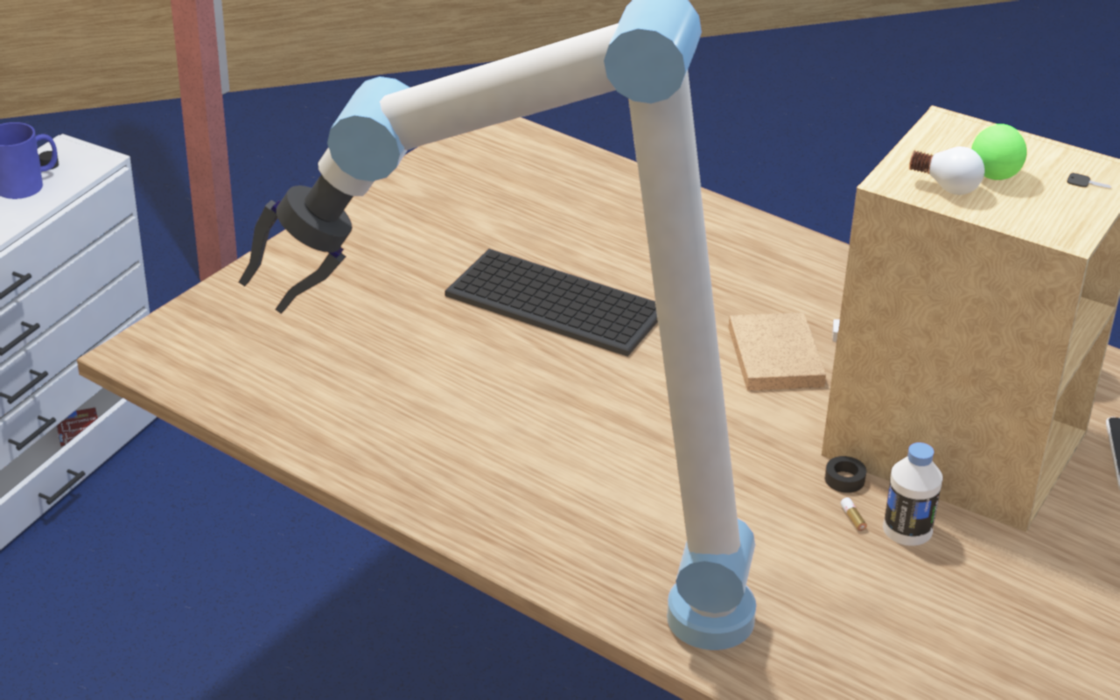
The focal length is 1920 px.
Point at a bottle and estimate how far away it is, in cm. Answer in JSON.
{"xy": [913, 497], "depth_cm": 235.9}
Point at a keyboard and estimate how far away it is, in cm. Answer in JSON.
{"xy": [556, 301], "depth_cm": 278.9}
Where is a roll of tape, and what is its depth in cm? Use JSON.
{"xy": [843, 481], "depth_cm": 247.3}
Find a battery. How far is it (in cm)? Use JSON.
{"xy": [853, 514], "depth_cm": 243.0}
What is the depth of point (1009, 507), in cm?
242.5
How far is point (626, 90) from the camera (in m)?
1.851
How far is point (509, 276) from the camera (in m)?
2.837
